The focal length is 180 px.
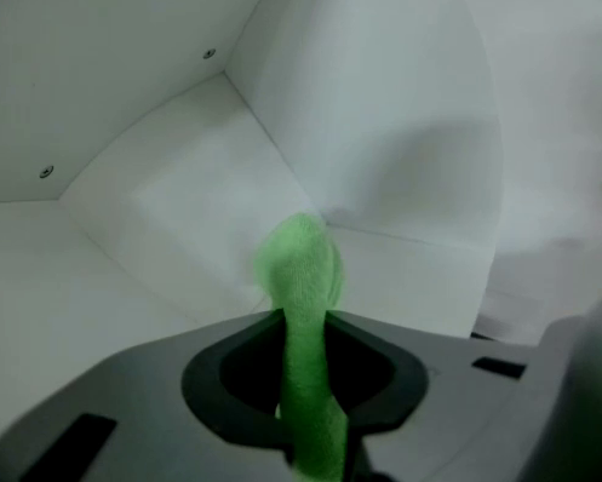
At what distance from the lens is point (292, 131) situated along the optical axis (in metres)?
0.195

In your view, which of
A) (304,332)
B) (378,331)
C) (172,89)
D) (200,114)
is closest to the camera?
(378,331)

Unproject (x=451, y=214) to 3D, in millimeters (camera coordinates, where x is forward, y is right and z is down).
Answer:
(145, 144, -22)

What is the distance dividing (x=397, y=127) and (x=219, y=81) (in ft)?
0.735

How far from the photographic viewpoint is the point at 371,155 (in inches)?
6.17

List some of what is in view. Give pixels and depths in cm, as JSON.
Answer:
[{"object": "green cloth", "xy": [299, 273], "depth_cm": 11.1}]

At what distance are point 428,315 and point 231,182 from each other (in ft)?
0.863

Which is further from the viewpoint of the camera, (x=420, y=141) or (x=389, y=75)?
(x=420, y=141)

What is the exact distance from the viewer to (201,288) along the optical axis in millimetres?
224

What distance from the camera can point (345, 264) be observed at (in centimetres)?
24.4

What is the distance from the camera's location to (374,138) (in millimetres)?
139

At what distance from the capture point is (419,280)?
0.556ft

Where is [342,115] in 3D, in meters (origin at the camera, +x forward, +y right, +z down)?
(0.140, 0.038, -0.113)

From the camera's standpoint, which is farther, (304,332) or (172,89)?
(172,89)

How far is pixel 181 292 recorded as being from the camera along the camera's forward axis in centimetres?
20.8

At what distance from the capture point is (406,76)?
0.271 ft

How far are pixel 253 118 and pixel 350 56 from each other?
0.532 ft

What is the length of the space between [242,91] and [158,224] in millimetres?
197
